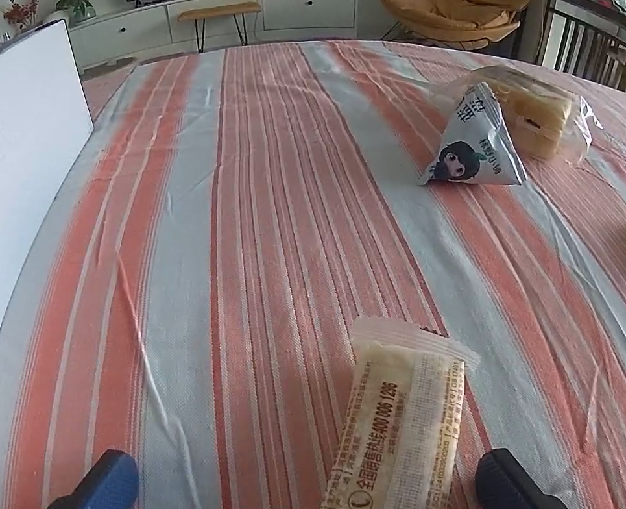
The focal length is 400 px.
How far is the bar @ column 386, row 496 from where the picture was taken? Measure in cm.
8.3 cm
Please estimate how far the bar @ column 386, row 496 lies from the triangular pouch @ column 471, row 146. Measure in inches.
6.9 in
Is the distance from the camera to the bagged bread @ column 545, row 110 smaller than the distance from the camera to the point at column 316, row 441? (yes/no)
no
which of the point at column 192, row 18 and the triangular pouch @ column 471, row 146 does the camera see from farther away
the point at column 192, row 18
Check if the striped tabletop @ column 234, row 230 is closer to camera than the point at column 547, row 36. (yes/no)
yes
